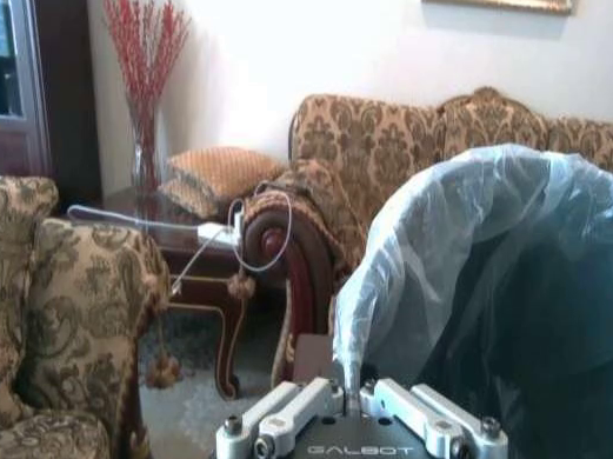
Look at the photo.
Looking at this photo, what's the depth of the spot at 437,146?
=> 185.3 cm or so.
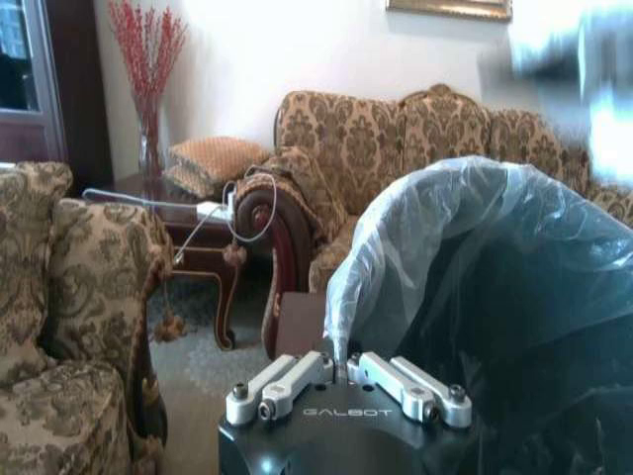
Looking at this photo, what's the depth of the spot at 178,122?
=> 207.5 cm or so.
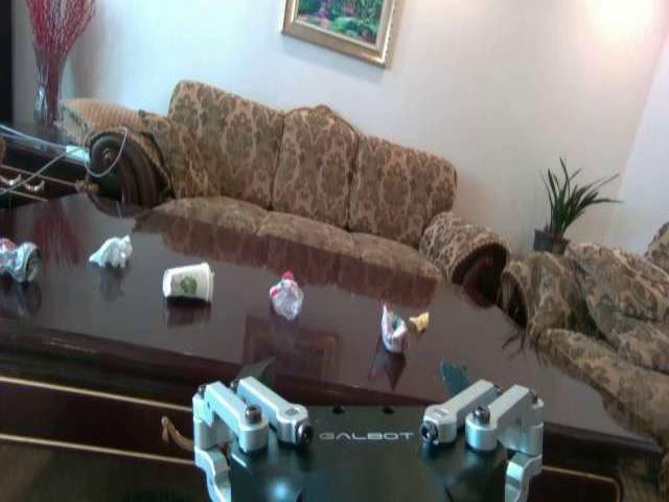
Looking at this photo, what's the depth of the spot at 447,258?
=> 196.4 cm or so.
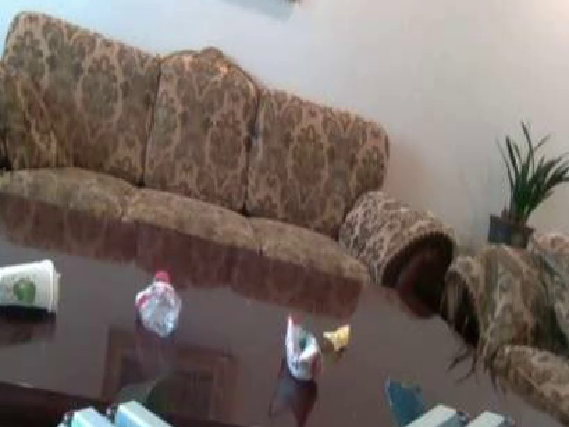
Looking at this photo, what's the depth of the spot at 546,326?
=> 169.7 cm or so.
